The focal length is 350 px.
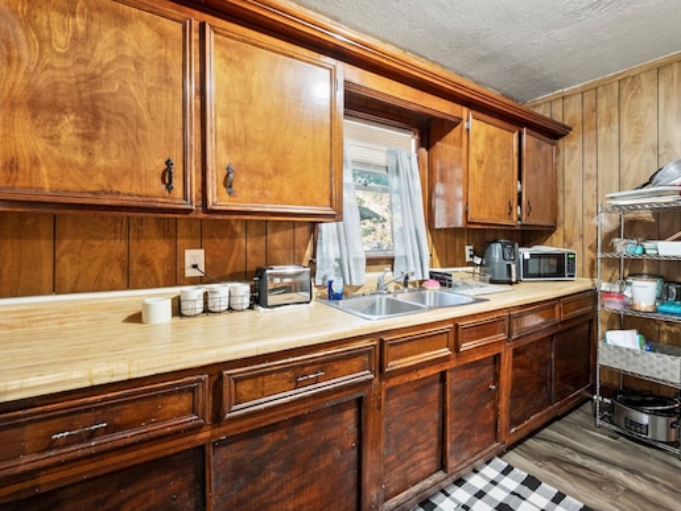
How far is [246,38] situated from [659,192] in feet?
7.77

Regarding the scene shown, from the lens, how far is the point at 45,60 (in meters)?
1.16

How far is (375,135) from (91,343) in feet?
5.97

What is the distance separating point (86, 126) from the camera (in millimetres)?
1221

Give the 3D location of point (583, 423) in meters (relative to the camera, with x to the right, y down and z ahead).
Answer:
(1.67, 1.14, 2.28)

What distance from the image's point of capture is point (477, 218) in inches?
90.5

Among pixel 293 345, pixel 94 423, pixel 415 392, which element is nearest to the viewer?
pixel 94 423

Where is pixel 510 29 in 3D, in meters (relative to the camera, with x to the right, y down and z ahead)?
(0.99, -1.31, 1.92)

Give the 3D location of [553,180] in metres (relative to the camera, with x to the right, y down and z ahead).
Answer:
(1.80, -0.63, 2.79)

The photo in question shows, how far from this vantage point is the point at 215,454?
115 cm

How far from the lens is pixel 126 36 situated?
1254 mm

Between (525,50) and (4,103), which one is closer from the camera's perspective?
(4,103)

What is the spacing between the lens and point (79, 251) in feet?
4.85

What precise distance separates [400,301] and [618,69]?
233 centimetres

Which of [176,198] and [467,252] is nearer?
[176,198]

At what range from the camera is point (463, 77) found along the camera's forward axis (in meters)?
2.54

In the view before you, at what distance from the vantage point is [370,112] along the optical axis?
2.20 meters

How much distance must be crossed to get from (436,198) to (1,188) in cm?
212

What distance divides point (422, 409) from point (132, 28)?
6.18ft

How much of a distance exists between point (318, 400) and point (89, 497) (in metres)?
0.66

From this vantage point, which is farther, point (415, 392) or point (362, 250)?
point (362, 250)

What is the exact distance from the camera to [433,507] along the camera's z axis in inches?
64.2

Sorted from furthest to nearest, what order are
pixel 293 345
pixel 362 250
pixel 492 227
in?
pixel 492 227 > pixel 362 250 > pixel 293 345
